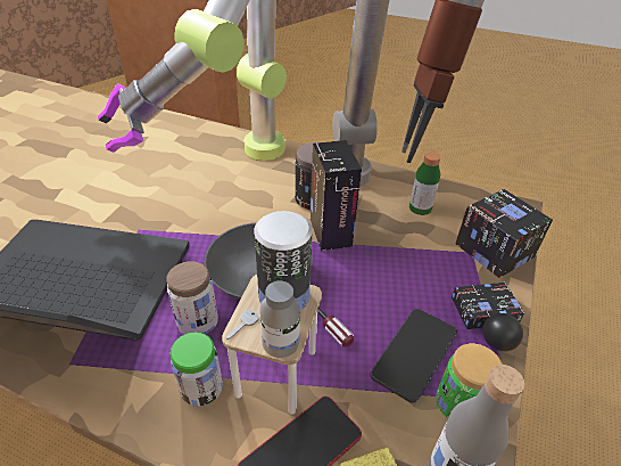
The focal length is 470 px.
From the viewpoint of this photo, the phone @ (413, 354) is 70.4 centimeters away.
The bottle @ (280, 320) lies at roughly 50.1 centimeters from the camera.
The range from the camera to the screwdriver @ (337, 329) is 71.6 centimeters.
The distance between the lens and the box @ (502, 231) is 79.4 centimeters.
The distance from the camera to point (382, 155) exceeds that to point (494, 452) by 238.2 centimeters.
